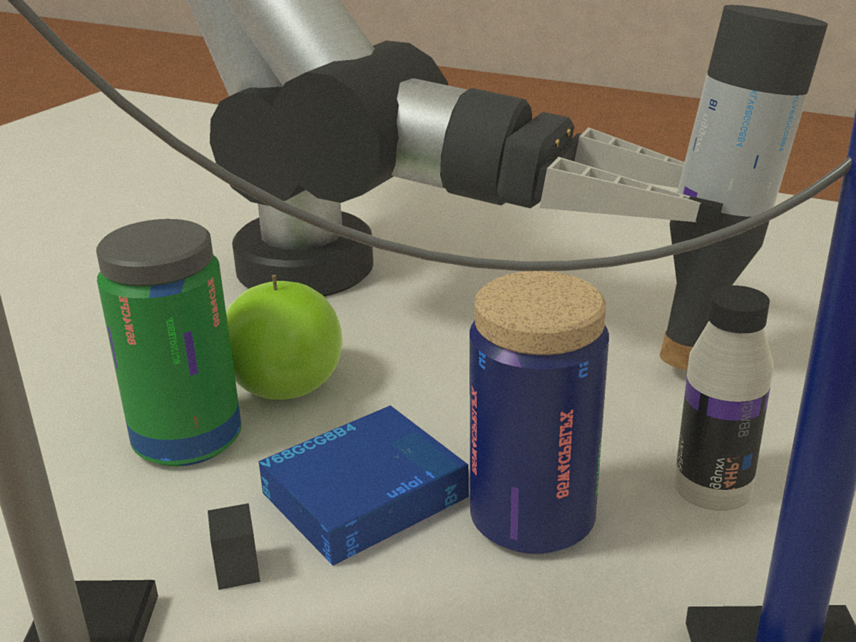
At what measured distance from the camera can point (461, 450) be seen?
0.618 meters

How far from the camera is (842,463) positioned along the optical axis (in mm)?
386

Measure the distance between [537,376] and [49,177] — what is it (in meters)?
0.773

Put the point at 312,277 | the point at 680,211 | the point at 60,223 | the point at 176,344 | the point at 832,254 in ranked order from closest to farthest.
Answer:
1. the point at 832,254
2. the point at 176,344
3. the point at 680,211
4. the point at 312,277
5. the point at 60,223

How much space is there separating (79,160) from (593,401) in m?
0.809

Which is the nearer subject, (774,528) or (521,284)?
(521,284)

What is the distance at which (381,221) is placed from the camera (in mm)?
940

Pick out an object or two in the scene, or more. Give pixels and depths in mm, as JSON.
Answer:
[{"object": "bottle", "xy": [725, 401], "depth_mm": 528}, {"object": "block", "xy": [233, 546], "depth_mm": 505}]

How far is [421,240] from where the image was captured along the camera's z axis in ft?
2.949

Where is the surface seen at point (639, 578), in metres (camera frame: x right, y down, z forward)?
(0.110, 0.134, 0.517)

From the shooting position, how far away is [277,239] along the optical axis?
804 millimetres

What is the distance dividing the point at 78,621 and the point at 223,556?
0.082 metres

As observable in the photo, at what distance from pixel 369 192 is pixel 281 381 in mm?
406

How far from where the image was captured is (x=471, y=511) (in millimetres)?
548

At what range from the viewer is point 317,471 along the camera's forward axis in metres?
0.562

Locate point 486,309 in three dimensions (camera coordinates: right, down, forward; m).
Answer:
(0.028, -0.006, 0.483)

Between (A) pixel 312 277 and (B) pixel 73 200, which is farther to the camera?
(B) pixel 73 200

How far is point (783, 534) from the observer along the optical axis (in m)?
0.416
